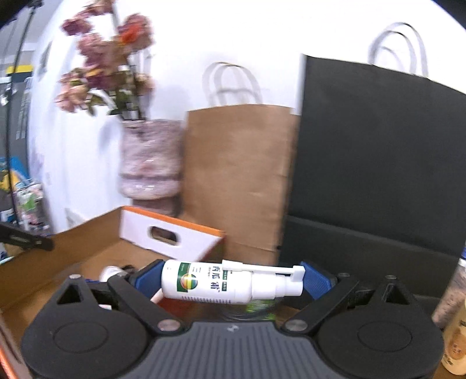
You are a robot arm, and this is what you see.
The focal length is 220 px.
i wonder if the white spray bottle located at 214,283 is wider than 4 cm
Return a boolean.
False
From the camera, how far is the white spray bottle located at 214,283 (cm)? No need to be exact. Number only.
12
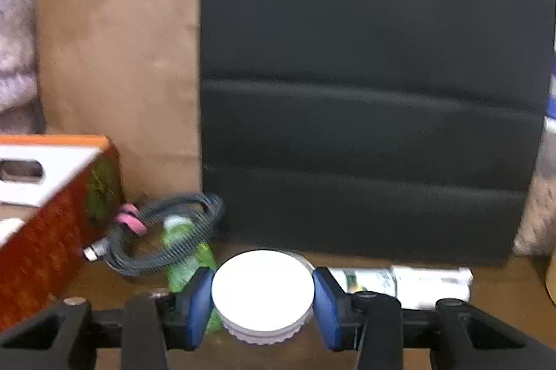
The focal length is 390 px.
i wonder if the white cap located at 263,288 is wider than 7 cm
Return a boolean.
False
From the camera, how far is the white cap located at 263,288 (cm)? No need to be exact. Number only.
11
